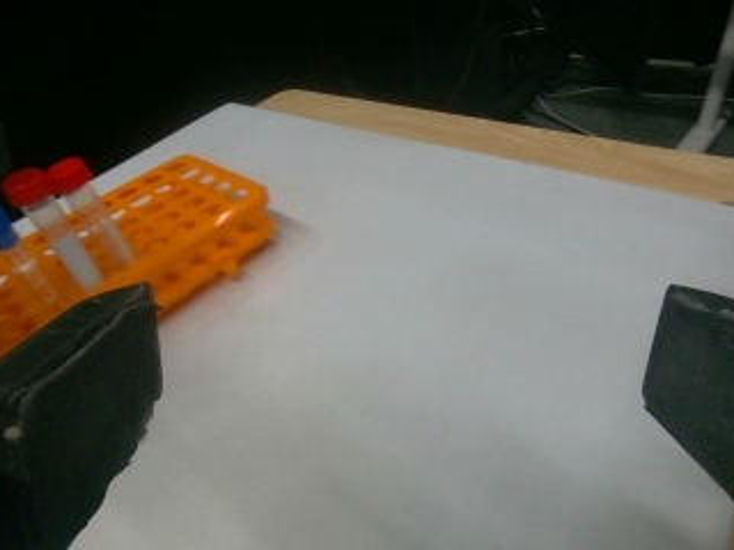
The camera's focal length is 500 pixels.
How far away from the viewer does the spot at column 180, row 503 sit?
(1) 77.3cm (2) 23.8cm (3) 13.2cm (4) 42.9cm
(2) 23.8cm
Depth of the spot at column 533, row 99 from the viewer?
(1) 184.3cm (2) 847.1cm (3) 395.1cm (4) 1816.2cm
(1) 184.3cm
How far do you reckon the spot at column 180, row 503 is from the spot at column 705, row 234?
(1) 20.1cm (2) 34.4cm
(2) 34.4cm
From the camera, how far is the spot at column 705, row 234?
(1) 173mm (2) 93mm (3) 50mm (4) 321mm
(4) 321mm
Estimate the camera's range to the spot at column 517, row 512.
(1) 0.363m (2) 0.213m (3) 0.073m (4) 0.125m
(2) 0.213m
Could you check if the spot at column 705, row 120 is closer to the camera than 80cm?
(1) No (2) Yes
(1) No
